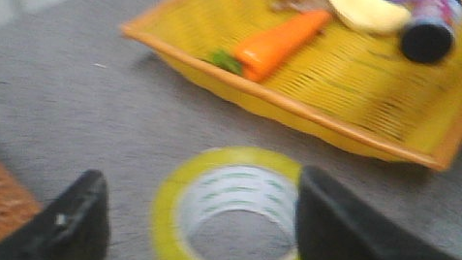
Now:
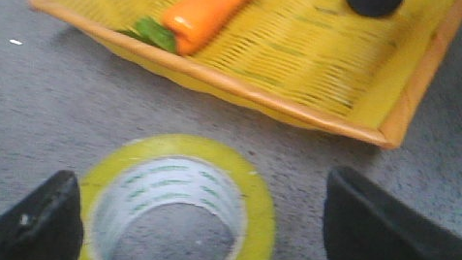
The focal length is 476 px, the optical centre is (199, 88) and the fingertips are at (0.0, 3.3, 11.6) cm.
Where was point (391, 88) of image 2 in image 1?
[440, 124]
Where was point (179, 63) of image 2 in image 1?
[251, 86]
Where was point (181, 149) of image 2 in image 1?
[253, 159]
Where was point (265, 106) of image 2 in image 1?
[326, 127]
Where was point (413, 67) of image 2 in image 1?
[460, 107]
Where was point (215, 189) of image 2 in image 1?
[280, 197]
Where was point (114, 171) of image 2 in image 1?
[195, 172]
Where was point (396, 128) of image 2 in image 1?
[445, 154]
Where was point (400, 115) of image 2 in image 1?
[449, 143]
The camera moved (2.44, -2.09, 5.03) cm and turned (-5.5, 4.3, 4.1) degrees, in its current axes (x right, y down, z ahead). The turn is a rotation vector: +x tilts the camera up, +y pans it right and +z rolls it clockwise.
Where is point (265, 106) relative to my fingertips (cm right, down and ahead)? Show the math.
In image 1: (326, 127)
Lens distortion: small
With the camera's turn undone = (326, 127) rotated by (5.5, -4.3, -4.1) degrees = (289, 73)
Disparity in y = 73 - 106 = -33 px
Pixels from centre = 73 - 88 = -15 px
Depth = (focal length * move down - pixels from centre * move ahead) / disparity = (476 * (-2.09) - (-15) * 5.03) / (-33) = (-994.84 - (-75.45)) / (-33) = -919.39 / (-33) = 27.9 cm
Right of the camera = (x - centre x) * depth / focal length = (265 - 199) * 27.9 / 476 = 3.9 cm
Down from the camera = (y - centre y) * depth / focal length = (106 - 88) * 27.9 / 476 = 1.1 cm
From the fingertips = (right, down, depth) - fingertips = (3.9, 1.1, 27.9) - (0.0, 3.3, 11.6) = (3.9, -2.2, 16.3) cm
Between the fingers? no
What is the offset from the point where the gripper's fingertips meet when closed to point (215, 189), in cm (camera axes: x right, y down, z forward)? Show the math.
In image 1: (280, 197)
Lens distortion: small
With the camera's turn undone = (280, 197) rotated by (5.5, -4.3, -4.1) degrees = (248, 144)
Disparity in y = 144 - 189 = -45 px
Pixels from centre = 144 - 88 = 56 px
Depth = (focal length * move down - pixels from centre * move ahead) / disparity = (476 * (-2.09) - 56 * 5.03) / (-45) = (-994.84 - 281.68) / (-45) = -1276.52 / (-45) = 28.4 cm
Right of the camera = (x - centre x) * depth / focal length = (215 - 199) * 28.4 / 476 = 1.0 cm
Down from the camera = (y - centre y) * depth / focal length = (189 - 88) * 28.4 / 476 = 6.0 cm
From the fingertips = (right, down, depth) - fingertips = (1.0, 6.0, 28.4) - (0.0, 3.3, 11.6) = (1.0, 2.7, 16.8) cm
Between the fingers? no
